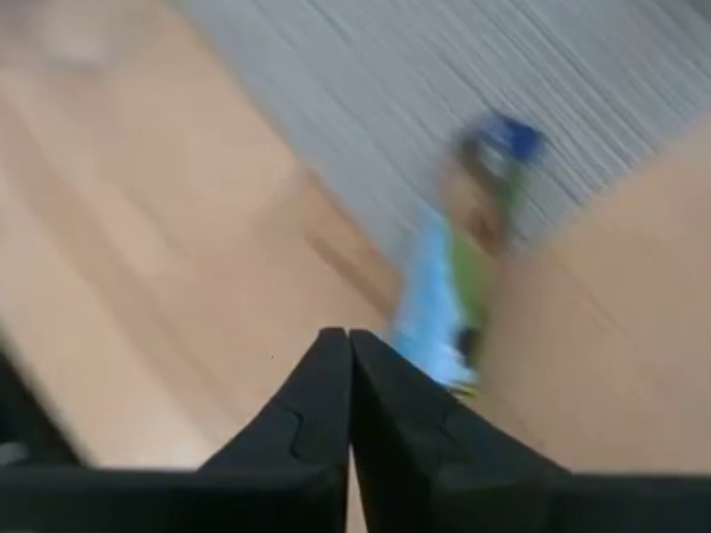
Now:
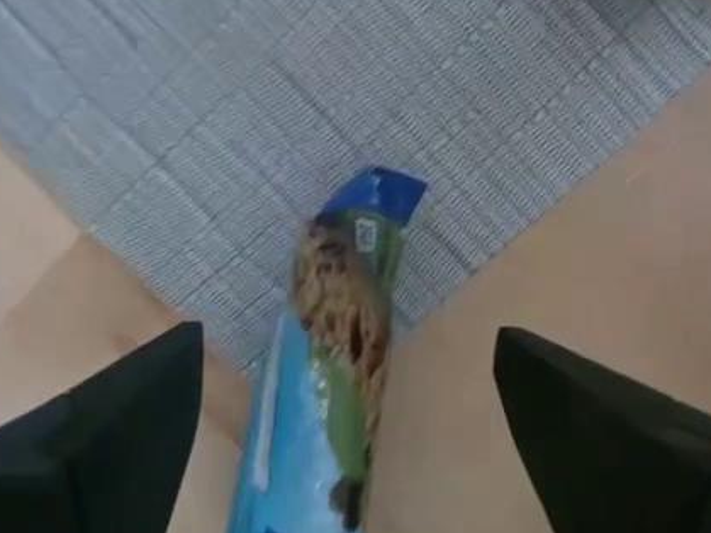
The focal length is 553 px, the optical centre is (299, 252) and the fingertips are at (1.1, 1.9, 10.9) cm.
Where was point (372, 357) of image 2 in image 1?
[493, 247]
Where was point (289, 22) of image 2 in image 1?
[458, 31]
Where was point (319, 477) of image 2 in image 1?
[442, 317]
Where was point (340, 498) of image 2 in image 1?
[459, 341]
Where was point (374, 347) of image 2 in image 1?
[495, 241]
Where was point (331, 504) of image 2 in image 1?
[453, 344]
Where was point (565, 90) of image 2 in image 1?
[669, 70]
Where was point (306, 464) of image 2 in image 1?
[433, 306]
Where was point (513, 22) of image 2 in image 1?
[628, 23]
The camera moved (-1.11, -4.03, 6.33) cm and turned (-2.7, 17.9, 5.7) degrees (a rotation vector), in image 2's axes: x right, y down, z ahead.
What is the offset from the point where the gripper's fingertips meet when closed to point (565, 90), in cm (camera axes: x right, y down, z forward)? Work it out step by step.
Match in image 1: (669, 70)
Lens distortion: small
Without the rotation = (669, 70) rotated by (2.7, -17.9, -5.7) degrees = (443, 43)
Shift in x = 443 − 565 = -122 px
Pixels from centre = 443 − 299 = 144 px
Depth = (focal length × move right − pixels from centre × move ahead) / shift = (553 × (-1.11) − 144 × 6.33) / (-122) = (-613.83 − 911.52) / (-122) = -1525.35 / (-122) = 12.5 cm
Right of the camera = (x − centre x) × depth / focal length = (565 − 299) × 12.5 / 553 = 6.0 cm
Down from the camera = (y − centre y) × depth / focal length = (90 − 252) × 12.5 / 553 = -3.7 cm
Offset = (right, down, depth) − fingertips = (6.0, -3.7, 12.5) − (1.1, 1.9, 10.9) = (4.9, -5.6, 1.6) cm
Between the fingers? no
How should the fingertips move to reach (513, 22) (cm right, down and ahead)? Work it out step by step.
Match in image 1: (628, 23)
Lens distortion: small
Without the rotation = (628, 23) rotated by (2.7, -17.9, -5.7) degrees = (407, 0)
Shift in x = 407 − 513 = -106 px
Pixels from centre = 407 − 299 = 108 px
Depth = (focal length × move right − pixels from centre × move ahead) / shift = (553 × (-1.11) − 108 × 6.33) / (-106) = (-613.83 − 683.64) / (-106) = -1297.47 / (-106) = 12.2 cm
Right of the camera = (x − centre x) × depth / focal length = (513 − 299) × 12.2 / 553 = 4.7 cm
Down from the camera = (y − centre y) × depth / focal length = (22 − 252) × 12.2 / 553 = -5.1 cm
Offset = (right, down, depth) − fingertips = (4.7, -5.1, 12.2) − (1.1, 1.9, 10.9) = (3.6, -7.0, 1.3) cm
Between the fingers? no
